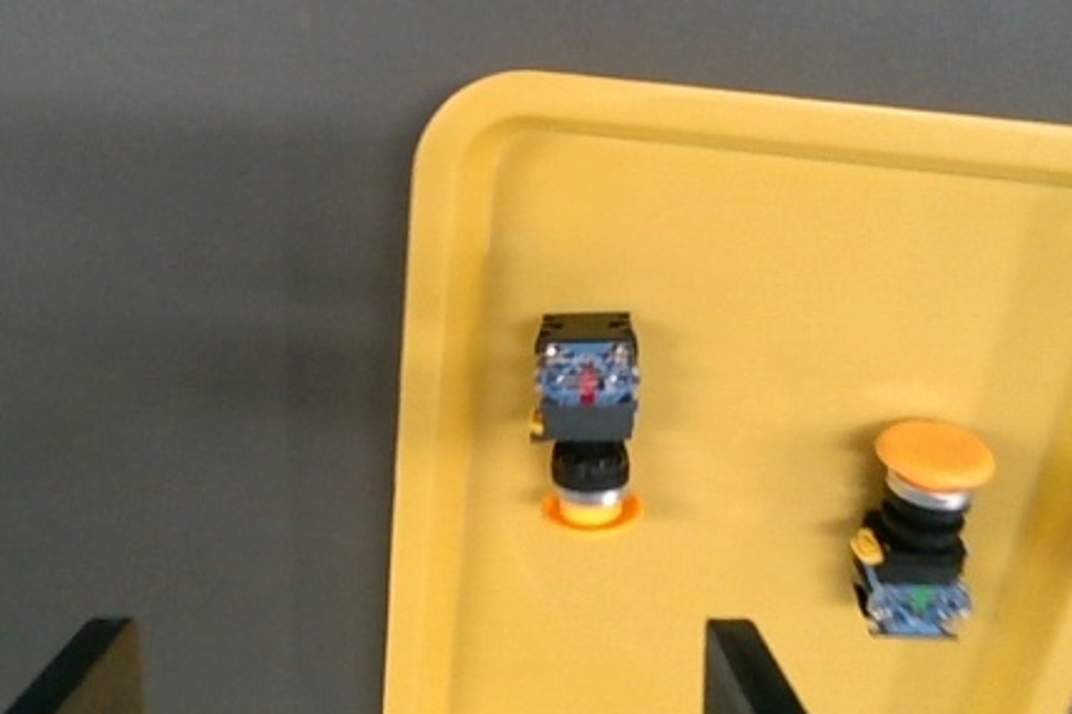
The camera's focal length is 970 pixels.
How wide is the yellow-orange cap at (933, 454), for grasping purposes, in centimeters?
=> Approximately 3.8 cm.
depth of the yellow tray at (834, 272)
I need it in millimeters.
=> 343 mm from the camera.
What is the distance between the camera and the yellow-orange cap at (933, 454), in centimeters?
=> Roughly 33.9 cm.
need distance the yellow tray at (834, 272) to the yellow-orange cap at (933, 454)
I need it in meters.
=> approx 0.073 m
